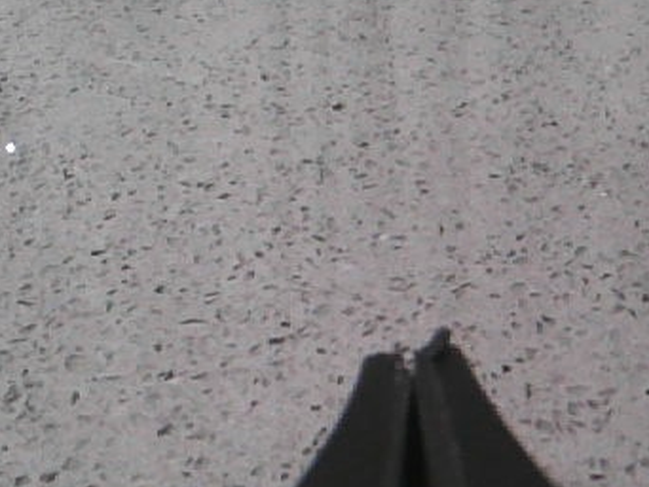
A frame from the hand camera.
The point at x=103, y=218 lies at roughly 22.2 centimetres from the camera.
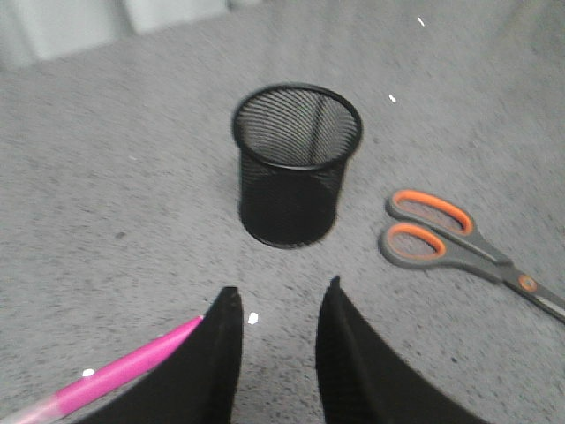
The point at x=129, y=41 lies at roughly 51.0 centimetres from the camera.
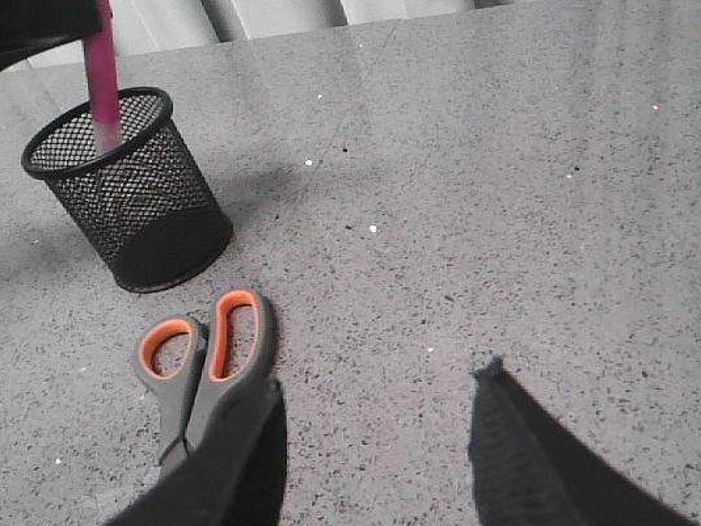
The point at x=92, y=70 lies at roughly 35.1 centimetres from the camera.
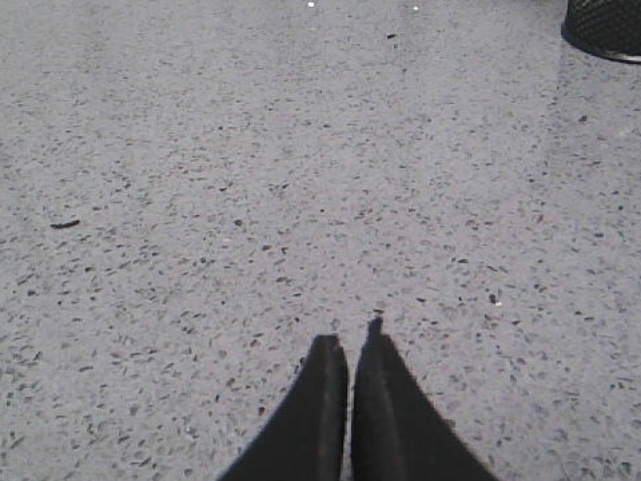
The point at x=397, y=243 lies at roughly 21.2 centimetres from the camera.
